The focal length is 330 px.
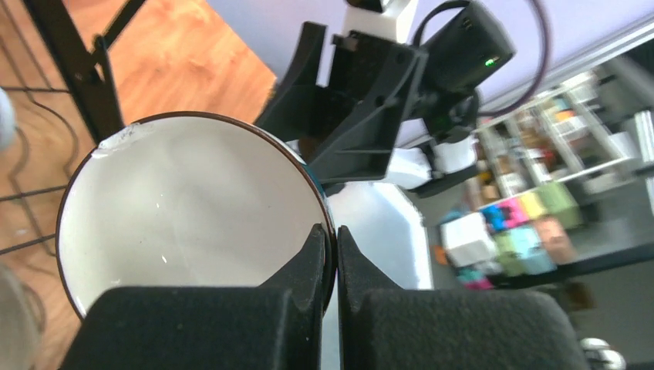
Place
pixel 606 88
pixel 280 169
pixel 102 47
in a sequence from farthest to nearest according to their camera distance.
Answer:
1. pixel 606 88
2. pixel 102 47
3. pixel 280 169

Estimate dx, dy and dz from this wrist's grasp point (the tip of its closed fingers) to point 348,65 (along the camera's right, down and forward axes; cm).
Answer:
(1.4, -12.5, 13.7)

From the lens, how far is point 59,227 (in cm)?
13.3

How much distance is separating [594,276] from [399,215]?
355.7 centimetres

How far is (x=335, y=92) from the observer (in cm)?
29.3

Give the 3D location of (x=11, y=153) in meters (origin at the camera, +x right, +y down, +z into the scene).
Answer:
(-0.261, -0.028, 0.267)

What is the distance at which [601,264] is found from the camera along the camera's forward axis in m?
3.312

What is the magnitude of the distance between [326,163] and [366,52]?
100mm

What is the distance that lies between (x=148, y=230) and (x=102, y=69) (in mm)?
207

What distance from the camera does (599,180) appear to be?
11.317 ft

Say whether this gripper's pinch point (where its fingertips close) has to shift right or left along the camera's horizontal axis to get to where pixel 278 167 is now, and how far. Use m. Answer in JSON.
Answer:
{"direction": "left", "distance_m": 0.021}

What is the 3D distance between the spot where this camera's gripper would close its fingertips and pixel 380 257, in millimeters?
579

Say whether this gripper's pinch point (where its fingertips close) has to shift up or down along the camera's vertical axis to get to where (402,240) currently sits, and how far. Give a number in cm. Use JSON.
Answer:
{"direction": "down", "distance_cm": 11.2}

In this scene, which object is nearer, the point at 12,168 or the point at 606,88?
the point at 12,168

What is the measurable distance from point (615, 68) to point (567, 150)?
1121mm

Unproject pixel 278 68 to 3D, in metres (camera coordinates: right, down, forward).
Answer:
(-0.115, -0.254, 0.706)

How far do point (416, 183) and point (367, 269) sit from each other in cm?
52.4

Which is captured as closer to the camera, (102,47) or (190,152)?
(190,152)

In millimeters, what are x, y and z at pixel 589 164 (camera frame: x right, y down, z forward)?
(2745, -255, 3521)

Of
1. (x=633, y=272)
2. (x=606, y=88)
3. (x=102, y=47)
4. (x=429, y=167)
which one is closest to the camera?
(x=102, y=47)

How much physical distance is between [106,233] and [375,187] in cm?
71.7

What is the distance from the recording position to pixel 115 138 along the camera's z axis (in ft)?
0.427

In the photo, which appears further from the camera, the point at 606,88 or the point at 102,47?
the point at 606,88

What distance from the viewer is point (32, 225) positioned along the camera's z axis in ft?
0.852

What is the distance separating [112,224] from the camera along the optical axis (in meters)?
0.140

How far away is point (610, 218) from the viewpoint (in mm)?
3400

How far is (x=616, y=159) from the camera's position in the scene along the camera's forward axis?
340.3cm
